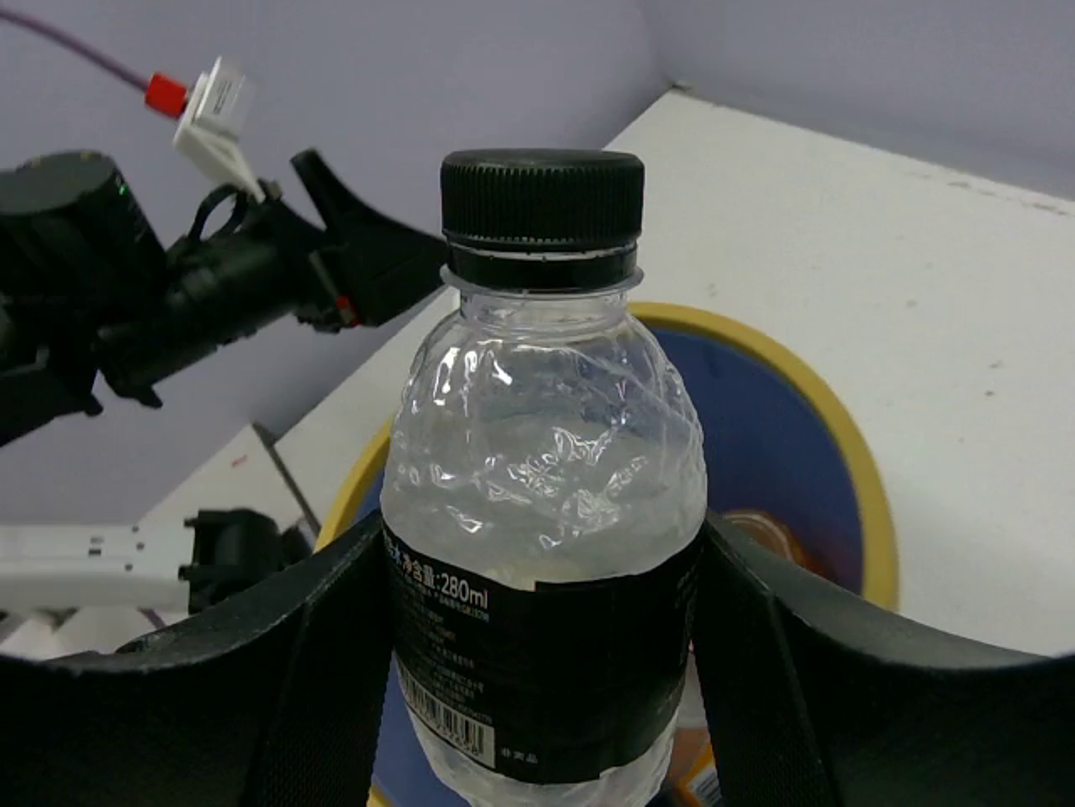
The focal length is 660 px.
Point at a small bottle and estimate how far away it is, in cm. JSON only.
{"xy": [543, 500], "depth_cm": 10.0}
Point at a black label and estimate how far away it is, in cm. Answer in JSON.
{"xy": [555, 681], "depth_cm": 10.2}
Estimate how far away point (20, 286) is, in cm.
31.3
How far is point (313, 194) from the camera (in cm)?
35.3
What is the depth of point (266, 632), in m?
0.076
